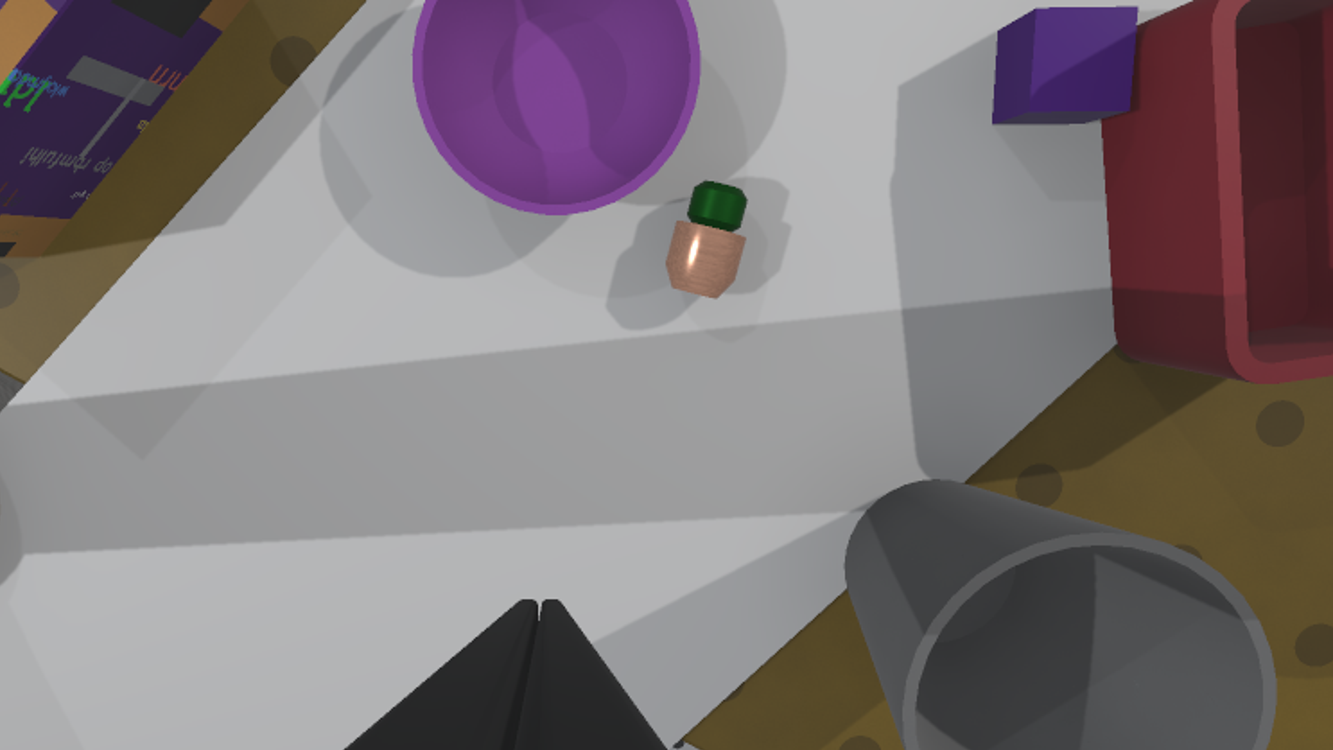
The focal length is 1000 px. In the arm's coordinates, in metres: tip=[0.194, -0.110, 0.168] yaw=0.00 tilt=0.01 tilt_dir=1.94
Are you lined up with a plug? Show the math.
Plug: pixel (707, 241)
Spot straight below the gripper: (575, 433)
Offset right in the image ≈ 0.042 m
Offset up in the image ≈ 0.064 m
Image right, in the arm's axes = (cos(yaw), sin(yaw)) = (cos(0.00), sin(0.00)) = (1.000, 0.000)
Image up, in the arm's axes = (-sin(yaw), cos(yaw)) = (0.000, 1.000)
Move = offset right * image right + offset up * image up = 0.042 * (1.000, 0.000) + 0.064 * (0.000, 1.000) = (0.042, 0.064) m
Goal = tip + move = (0.194, -0.110) + (0.042, 0.064) = (0.236, -0.046) m
Length of the move = sqrt(0.042^2 + 0.064^2) = 0.077 m
Lined up (within 0.02 m)? 0.077 >= 0.02, so no
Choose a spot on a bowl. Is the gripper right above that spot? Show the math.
Bowl: pixel (557, 95)
Spot straight below the gripper: (575, 433)
Offset right in the image ≈ -0.005 m
Offset up in the image ≈ 0.110 m
Image right, in the arm's axes = (cos(yaw), sin(yaw)) = (cos(0.00), sin(0.00)) = (1.000, 0.000)
Image up, in the arm's axes = (-sin(yaw), cos(yaw)) = (0.000, 1.000)
Move = offset right * image right + offset up * image up = -0.005 * (1.000, 0.000) + 0.110 * (0.000, 1.000) = (-0.005, 0.110) m
Goal = tip + move = (0.194, -0.110) + (-0.005, 0.110) = (0.189, 0.000) m
Length of the move = sqrt((-0.005)^2 + 0.110^2) = 0.110 m
Lined up (within 0.02 m)? 0.110 >= 0.02, so no
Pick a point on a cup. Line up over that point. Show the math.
Cup: pixel (1059, 673)
Spot straight below the gripper: (575, 433)
Offset right in the image ≈ 0.149 m
Offset up in the image ≈ -0.067 m
Image right, in the arm's axes = (cos(yaw), sin(yaw)) = (cos(0.00), sin(0.00)) = (1.000, 0.000)
Image up, in the arm's axes = (-sin(yaw), cos(yaw)) = (0.000, 1.000)
Move = offset right * image right + offset up * image up = 0.149 * (1.000, 0.000) + (-0.067) * (0.000, 1.000) = (0.149, -0.067) m
Goal = tip + move = (0.194, -0.110) + (0.149, -0.067) = (0.343, -0.177) m
Length of the move = sqrt(0.149^2 + (-0.067)^2) = 0.163 m
Lined up already (within 0.02 m)? 0.163 >= 0.02, so no
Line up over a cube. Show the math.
Cube: pixel (1064, 65)
Spot straight below the gripper: (575, 433)
Offset right in the image ≈ 0.144 m
Offset up in the image ≈ 0.113 m
Image right, in the arm's axes = (cos(yaw), sin(yaw)) = (cos(0.00), sin(0.00)) = (1.000, 0.000)
Image up, in the arm's axes = (-sin(yaw), cos(yaw)) = (0.000, 1.000)
Move = offset right * image right + offset up * image up = 0.144 * (1.000, 0.000) + 0.113 * (0.000, 1.000) = (0.144, 0.113) m
Goal = tip + move = (0.194, -0.110) + (0.144, 0.113) = (0.338, 0.003) m
Length of the move = sqrt(0.144^2 + 0.113^2) = 0.183 m
Lined up already (within 0.02 m)? 0.183 >= 0.02, so no
